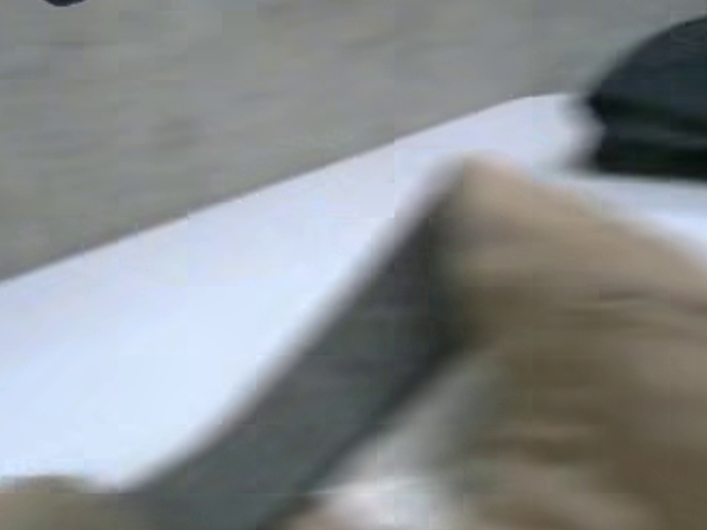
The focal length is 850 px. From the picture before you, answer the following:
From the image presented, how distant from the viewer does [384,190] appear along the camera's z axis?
2.324ft

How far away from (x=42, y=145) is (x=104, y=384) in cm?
28.4

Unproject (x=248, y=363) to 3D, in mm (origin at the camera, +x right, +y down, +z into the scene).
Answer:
(-54, 51, 454)

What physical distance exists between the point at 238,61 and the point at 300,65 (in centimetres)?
6.8

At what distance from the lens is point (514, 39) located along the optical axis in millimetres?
970

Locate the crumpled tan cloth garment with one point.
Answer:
[630,483]

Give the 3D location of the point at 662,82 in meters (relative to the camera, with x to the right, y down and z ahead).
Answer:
(0.219, -0.129, 0.579)

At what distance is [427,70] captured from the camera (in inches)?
35.31

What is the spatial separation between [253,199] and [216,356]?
1.040 ft

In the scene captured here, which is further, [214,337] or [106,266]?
[106,266]

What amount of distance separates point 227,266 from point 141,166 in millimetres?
173

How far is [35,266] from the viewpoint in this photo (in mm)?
687

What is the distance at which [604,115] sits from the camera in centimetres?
59.1

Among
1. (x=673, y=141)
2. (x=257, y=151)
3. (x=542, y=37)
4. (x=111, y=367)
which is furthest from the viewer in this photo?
(x=542, y=37)

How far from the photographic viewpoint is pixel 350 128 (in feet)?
2.790

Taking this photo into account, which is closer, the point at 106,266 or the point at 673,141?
the point at 673,141

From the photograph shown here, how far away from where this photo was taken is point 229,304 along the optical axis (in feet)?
1.762

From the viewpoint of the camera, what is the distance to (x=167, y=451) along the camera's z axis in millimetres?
385
